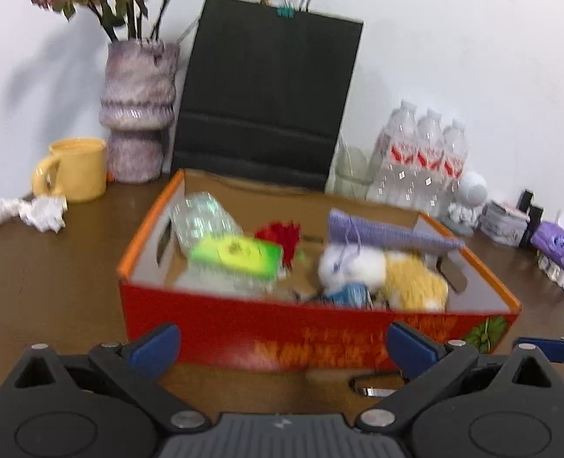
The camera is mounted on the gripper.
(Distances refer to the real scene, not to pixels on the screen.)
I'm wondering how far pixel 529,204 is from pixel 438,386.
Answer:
It's about 33.9 inches.
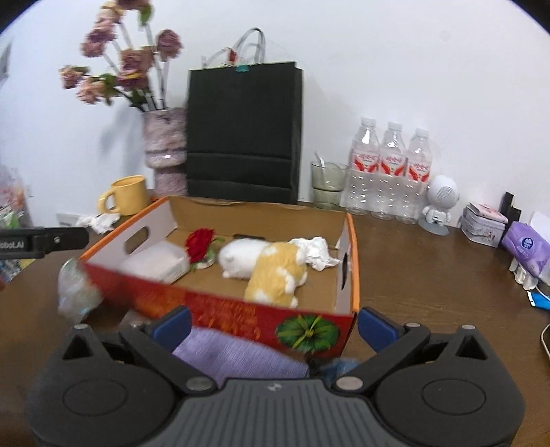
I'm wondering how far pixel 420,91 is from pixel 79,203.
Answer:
It's about 51.1 inches.
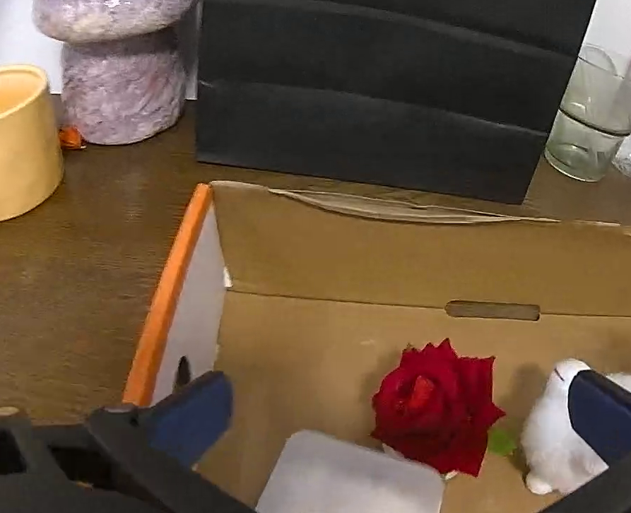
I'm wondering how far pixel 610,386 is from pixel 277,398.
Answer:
It's about 6.6 inches.
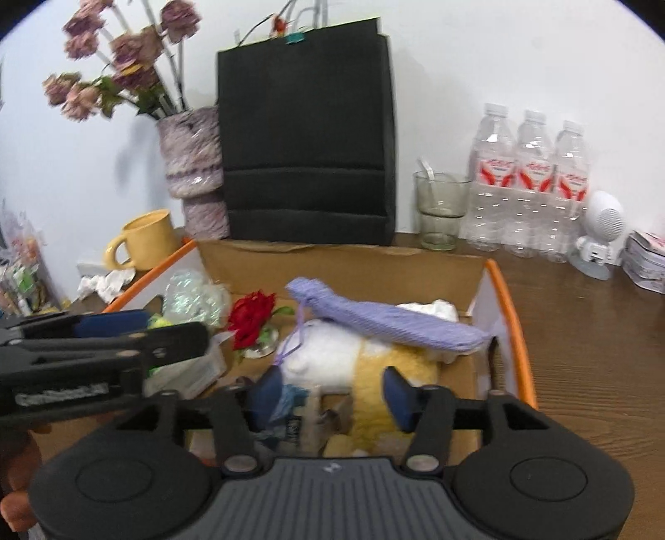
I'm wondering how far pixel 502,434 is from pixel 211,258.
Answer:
It's about 13.9 inches.
